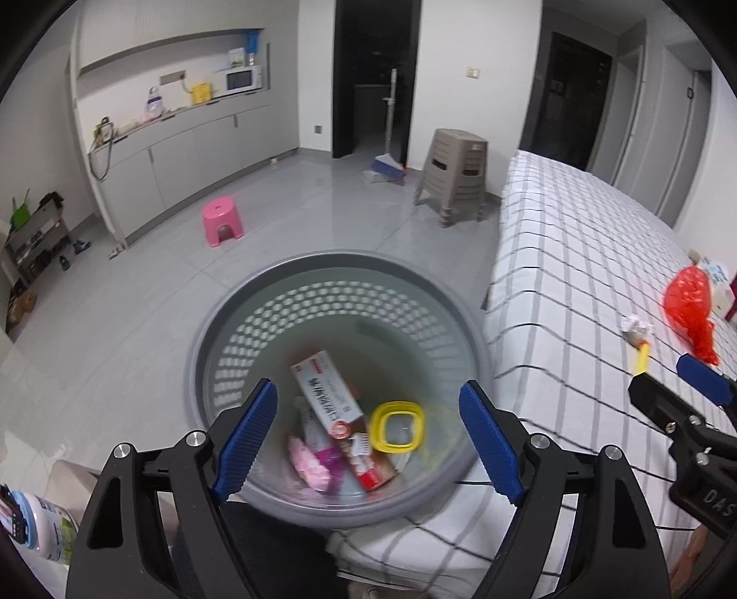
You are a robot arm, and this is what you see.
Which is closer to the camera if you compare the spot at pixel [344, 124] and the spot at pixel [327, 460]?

the spot at pixel [327, 460]

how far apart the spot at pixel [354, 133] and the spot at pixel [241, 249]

204 centimetres

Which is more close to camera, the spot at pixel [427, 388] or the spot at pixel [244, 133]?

the spot at pixel [427, 388]

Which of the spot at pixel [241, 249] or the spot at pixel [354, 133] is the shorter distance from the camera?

the spot at pixel [241, 249]

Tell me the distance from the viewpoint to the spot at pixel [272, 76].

187 centimetres

